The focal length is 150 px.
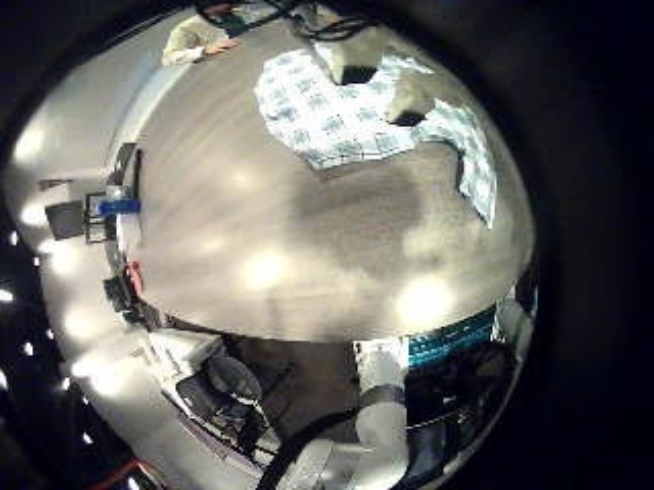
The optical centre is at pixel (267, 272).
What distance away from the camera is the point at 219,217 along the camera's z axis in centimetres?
33.9

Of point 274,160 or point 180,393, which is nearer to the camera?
point 274,160

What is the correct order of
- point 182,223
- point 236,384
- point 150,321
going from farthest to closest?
1. point 150,321
2. point 236,384
3. point 182,223

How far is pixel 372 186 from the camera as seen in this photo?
0.594 feet

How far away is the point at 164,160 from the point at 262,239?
546 millimetres

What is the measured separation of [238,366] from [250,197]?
116.7cm

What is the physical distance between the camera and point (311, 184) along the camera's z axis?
22.5 cm

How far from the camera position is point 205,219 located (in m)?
0.37

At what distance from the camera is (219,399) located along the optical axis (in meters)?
1.07

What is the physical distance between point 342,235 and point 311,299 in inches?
4.86

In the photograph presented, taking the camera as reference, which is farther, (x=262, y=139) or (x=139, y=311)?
(x=139, y=311)

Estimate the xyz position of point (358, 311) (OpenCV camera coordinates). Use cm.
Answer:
(15.9, 6.8, 23.4)

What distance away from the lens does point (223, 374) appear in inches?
47.50

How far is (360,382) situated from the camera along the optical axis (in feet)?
0.82

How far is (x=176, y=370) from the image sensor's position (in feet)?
5.70

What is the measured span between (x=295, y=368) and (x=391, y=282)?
4.836 feet

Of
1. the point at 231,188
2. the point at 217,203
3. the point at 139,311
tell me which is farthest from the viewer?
the point at 139,311

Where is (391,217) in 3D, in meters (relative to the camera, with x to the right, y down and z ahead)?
(0.186, -0.081, 0.179)

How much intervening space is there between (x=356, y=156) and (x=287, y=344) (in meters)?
1.42

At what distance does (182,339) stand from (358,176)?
2.04 meters

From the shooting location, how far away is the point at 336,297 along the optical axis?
0.815ft

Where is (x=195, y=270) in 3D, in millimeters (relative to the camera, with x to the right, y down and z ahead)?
(-213, -4, 434)

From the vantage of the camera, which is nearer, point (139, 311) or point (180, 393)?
point (180, 393)
